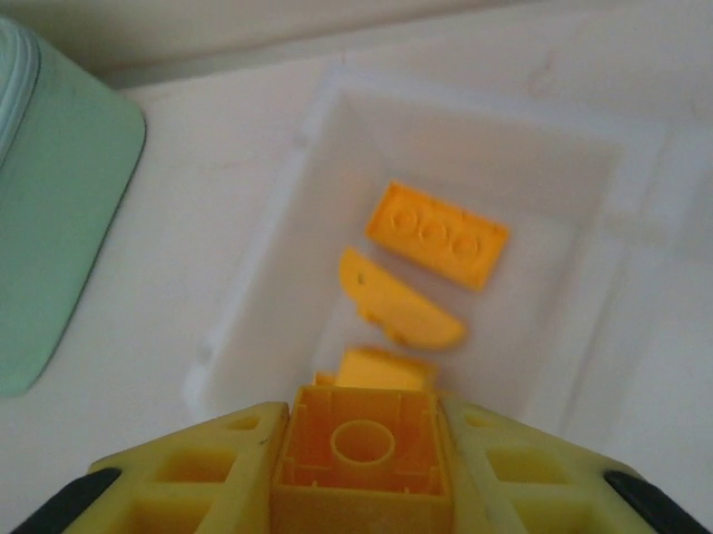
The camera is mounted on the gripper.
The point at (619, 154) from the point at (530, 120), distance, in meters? roughly 0.028 meters
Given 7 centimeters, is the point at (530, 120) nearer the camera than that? no
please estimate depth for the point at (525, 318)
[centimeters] roughly 19.8 centimeters
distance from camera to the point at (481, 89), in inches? roughly 9.1 inches
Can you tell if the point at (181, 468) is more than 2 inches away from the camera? yes
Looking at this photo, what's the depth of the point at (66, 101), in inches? roughly 9.7 inches
